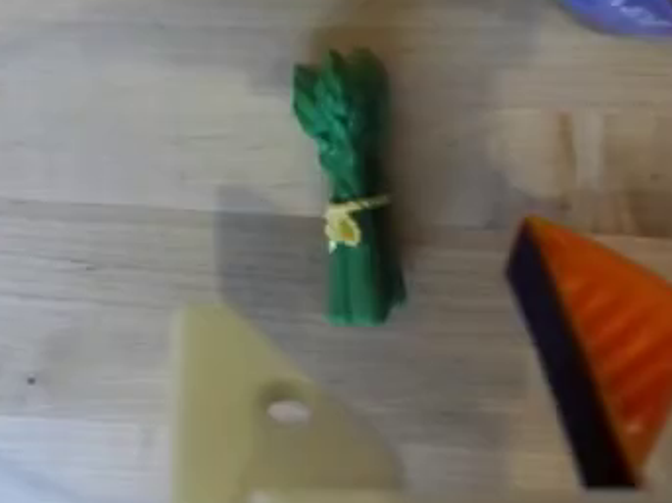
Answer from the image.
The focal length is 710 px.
Question: Give me the range from the camera to the spot at (555, 81). Roughly is fine.
Answer: around 29 centimeters

Question: Report the depth value at the spot at (484, 388). Roughly is fine.
Answer: around 29 centimeters

Question: If you stretched a string from the spot at (484, 388) straight to the spot at (555, 81), how long would it be? Roughly is fine.
Answer: around 12 centimeters

Question: Compute the norm of the vector from the spot at (420, 228) to the spot at (512, 126). Roughly is fine.
Answer: around 5 centimeters

Question: So how far away from us is the spot at (130, 137) in this picture? Roughly is fine.
Answer: around 28 centimeters

Question: Tell me how far into the scene the spot at (512, 126) sits, measured from the camera. Roughly is fine.
Answer: around 29 centimeters

